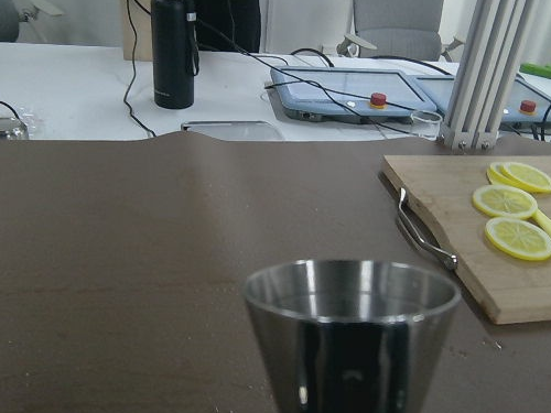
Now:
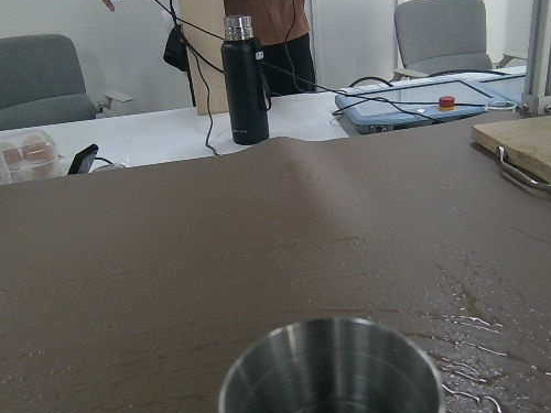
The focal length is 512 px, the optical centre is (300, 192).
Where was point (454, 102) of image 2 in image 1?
[385, 101]
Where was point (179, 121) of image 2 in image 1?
[100, 63]
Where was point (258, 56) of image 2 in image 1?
[190, 18]
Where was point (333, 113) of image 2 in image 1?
[266, 86]
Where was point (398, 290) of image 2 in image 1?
[255, 359]
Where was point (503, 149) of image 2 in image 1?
[404, 191]
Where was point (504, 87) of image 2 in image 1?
[438, 89]
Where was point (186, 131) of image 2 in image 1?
[106, 78]
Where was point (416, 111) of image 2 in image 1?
[346, 104]
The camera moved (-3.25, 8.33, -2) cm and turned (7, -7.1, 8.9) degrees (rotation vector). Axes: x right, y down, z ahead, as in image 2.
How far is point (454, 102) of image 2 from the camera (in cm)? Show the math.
Match in image 1: (385, 101)
Lens distortion: small
With the camera's turn undone = (385, 101) rotated by (-7, 7.1, -8.9) degrees = (439, 146)
Shift in y = 146 − 102 = 44 px
Pixels from centre = 146 − 192 = -46 px
Depth = (focal length × move down − pixels from centre × move ahead) / shift = (512 × 8.33 − (-46) × (-2)) / 44 = (4264.96 − 92) / 44 = 4172.96 / 44 = 94.8 cm
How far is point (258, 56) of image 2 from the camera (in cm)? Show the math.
Match in image 1: (190, 18)
Lens distortion: small
With the camera's turn undone = (190, 18) rotated by (-7, 7.1, -8.9) degrees = (238, 101)
Shift in y = 101 − 56 = 45 px
Pixels from centre = 101 − 192 = -91 px
Depth = (focal length × move down − pixels from centre × move ahead) / shift = (512 × 8.33 − (-91) × (-2)) / 45 = (4264.96 − 182) / 45 = 4082.96 / 45 = 90.7 cm
